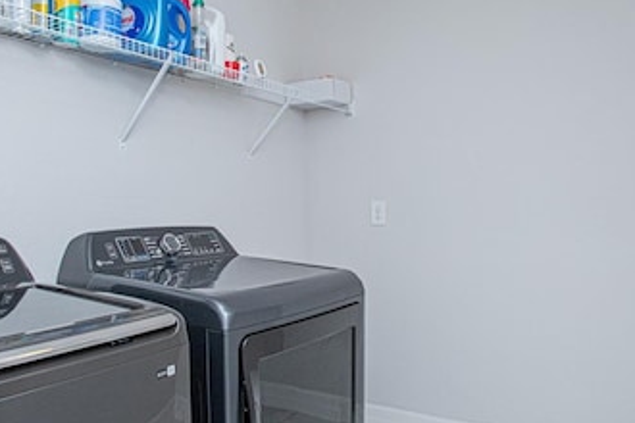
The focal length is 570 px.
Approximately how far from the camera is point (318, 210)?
3033 mm

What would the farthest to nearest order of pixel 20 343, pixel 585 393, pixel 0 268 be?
pixel 585 393, pixel 0 268, pixel 20 343

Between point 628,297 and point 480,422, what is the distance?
867mm

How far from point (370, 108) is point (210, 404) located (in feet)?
6.16

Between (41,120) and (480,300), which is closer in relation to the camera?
(41,120)

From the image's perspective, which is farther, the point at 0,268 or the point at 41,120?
the point at 41,120

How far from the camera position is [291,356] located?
1.53 m

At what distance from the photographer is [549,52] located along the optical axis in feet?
7.87

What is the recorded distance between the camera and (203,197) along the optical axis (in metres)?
2.38

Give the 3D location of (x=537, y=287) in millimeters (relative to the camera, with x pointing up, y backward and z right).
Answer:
(-334, -2431, 957)

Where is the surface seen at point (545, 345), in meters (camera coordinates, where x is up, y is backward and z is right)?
(-0.58, -2.42, 0.99)

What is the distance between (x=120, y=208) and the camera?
2.02 metres

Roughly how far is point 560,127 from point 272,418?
1.70 metres

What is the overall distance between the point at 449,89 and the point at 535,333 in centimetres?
117

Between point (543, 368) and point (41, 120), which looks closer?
point (41, 120)

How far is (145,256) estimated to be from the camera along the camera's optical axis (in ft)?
6.13

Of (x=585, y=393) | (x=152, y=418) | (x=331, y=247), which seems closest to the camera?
(x=152, y=418)

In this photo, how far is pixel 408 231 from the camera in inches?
108

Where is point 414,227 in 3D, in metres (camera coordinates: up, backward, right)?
(-0.08, -2.74, 0.47)

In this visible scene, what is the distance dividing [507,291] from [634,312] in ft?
1.65

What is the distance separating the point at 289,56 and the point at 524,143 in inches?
50.2

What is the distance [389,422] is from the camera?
2797mm

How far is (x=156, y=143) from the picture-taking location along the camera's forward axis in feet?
7.13
